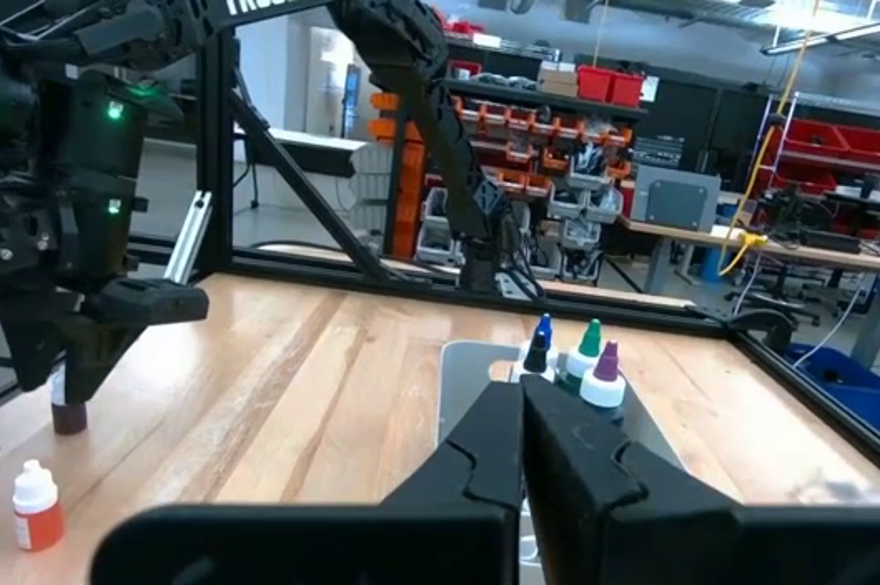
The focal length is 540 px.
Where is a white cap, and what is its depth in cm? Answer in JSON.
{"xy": [34, 487], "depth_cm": 27.1}
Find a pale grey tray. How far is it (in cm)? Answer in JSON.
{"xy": [469, 356], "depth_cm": 41.8}
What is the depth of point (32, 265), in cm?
27.9
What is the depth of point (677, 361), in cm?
66.3
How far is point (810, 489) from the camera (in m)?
0.44
